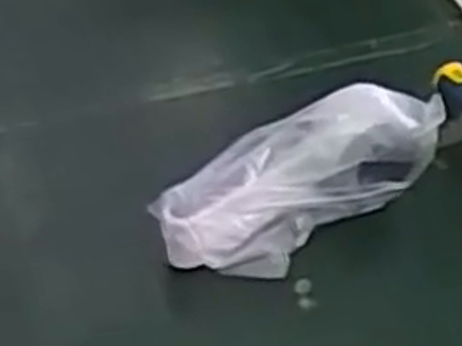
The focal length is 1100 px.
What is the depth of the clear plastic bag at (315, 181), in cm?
63.9
